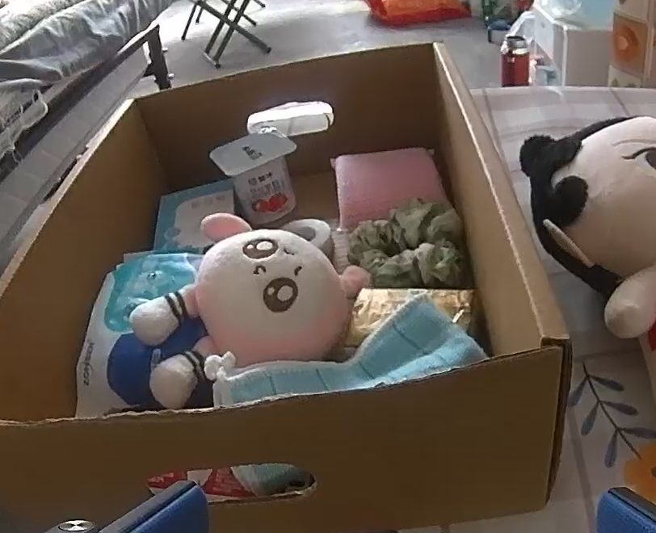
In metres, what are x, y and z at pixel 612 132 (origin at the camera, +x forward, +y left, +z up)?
(0.319, -0.162, 0.082)

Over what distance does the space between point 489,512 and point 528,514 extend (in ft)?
0.063

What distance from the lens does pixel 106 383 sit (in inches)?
13.32

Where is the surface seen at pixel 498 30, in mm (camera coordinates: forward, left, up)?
(1970, -572, 852)

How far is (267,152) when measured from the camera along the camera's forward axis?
1.563 ft

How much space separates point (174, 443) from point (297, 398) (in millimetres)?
59

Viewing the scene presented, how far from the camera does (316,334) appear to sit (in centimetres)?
32.9

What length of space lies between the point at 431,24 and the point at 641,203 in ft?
6.902

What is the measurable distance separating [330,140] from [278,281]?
230mm

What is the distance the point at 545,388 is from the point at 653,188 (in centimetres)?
14.9

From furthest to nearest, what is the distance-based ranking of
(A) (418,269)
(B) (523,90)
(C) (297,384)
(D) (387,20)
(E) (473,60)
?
(D) (387,20) → (E) (473,60) → (B) (523,90) → (A) (418,269) → (C) (297,384)

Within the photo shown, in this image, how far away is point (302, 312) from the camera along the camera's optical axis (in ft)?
1.076

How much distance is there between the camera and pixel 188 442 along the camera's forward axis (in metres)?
0.225

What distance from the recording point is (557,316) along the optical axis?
208mm

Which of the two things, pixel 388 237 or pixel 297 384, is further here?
pixel 388 237

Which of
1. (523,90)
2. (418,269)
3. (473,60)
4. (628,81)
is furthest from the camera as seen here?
(473,60)

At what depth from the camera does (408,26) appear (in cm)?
219.6

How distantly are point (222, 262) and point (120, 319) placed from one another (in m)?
0.081

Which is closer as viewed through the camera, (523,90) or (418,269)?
(418,269)

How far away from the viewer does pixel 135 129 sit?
1.645ft

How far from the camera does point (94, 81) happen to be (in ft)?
3.689

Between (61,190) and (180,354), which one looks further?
(61,190)

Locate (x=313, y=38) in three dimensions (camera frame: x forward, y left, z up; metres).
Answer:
(2.225, 0.075, 0.883)
